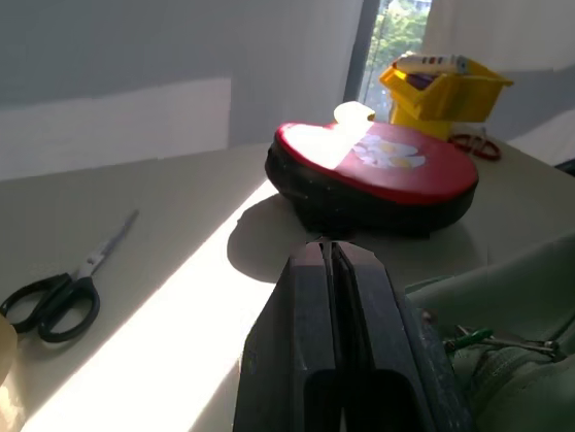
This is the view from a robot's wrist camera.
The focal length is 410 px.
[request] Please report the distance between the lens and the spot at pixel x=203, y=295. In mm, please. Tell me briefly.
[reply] The spot at pixel x=203, y=295 sits 317 mm from the camera.
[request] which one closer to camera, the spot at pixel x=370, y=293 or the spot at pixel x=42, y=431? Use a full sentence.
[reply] Between the spot at pixel x=42, y=431 and the spot at pixel x=370, y=293, the nearer to the camera turns out to be the spot at pixel x=370, y=293.
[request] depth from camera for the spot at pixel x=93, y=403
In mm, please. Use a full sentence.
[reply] From the viewpoint of this photo, the spot at pixel x=93, y=403 is 233 mm away.
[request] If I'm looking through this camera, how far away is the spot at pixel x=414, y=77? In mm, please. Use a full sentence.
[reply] The scene depth at the spot at pixel x=414, y=77 is 573 mm.
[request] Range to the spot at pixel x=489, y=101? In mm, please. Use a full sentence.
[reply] The estimated depth of the spot at pixel x=489, y=101 from the camera is 569 mm.
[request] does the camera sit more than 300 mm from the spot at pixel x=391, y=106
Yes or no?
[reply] Yes.
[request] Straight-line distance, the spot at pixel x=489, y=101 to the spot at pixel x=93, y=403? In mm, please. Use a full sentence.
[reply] The direct distance between the spot at pixel x=489, y=101 and the spot at pixel x=93, y=403 works out to 588 mm.
